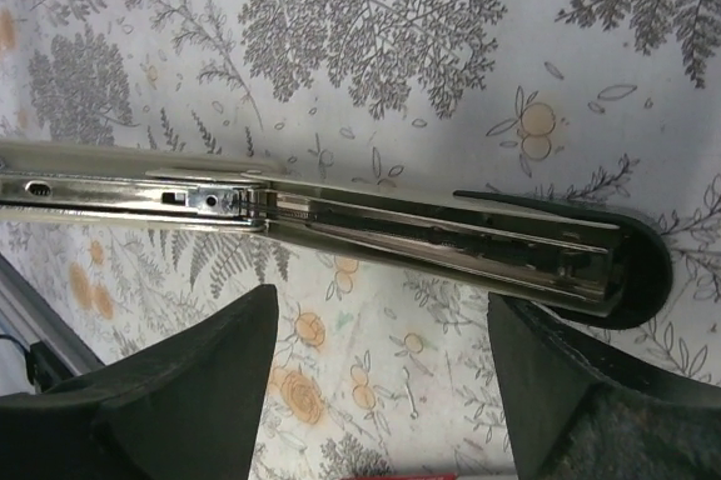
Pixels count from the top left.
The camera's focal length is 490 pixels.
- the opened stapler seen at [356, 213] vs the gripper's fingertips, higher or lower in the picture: higher
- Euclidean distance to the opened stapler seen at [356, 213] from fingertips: 1.1 inches
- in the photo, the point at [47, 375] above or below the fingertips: below
